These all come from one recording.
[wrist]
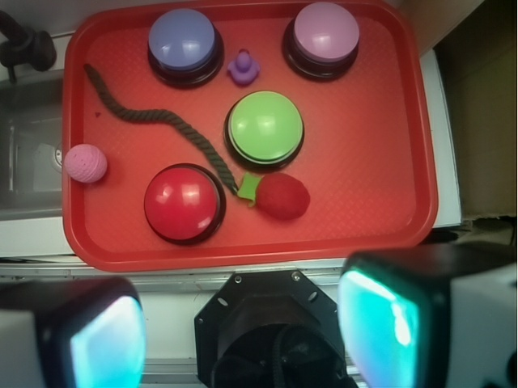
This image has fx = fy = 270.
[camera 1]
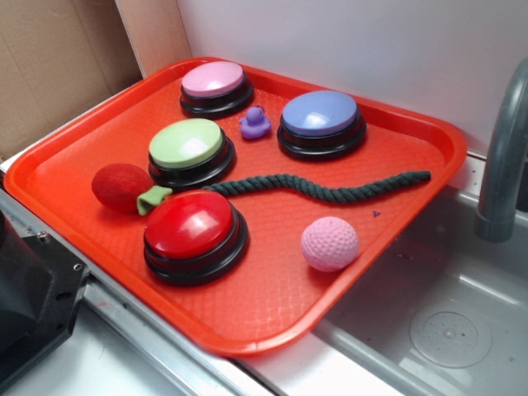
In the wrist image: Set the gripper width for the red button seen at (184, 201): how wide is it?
To fit around the red button seen at (184, 201), the fingers should spread 0.079 m.
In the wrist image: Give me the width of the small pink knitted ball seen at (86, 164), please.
To fit around the small pink knitted ball seen at (86, 164), the fingers should spread 0.042 m.
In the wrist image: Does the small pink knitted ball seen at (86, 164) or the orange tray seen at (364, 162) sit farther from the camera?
Out of the small pink knitted ball seen at (86, 164) and the orange tray seen at (364, 162), the one further from the camera is the orange tray.
